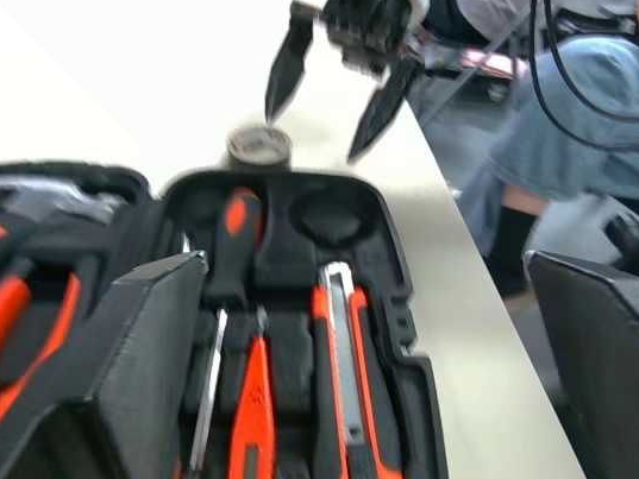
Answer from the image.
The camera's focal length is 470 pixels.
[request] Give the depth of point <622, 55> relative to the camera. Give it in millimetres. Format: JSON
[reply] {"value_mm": 840}
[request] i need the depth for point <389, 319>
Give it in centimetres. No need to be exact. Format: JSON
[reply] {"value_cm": 23}
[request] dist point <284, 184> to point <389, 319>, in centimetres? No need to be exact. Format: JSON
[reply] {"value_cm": 12}
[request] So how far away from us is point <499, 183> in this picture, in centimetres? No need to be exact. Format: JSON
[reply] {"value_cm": 99}
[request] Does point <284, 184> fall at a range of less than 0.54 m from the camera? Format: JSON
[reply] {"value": true}
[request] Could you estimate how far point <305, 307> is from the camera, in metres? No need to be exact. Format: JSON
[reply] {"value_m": 0.25}
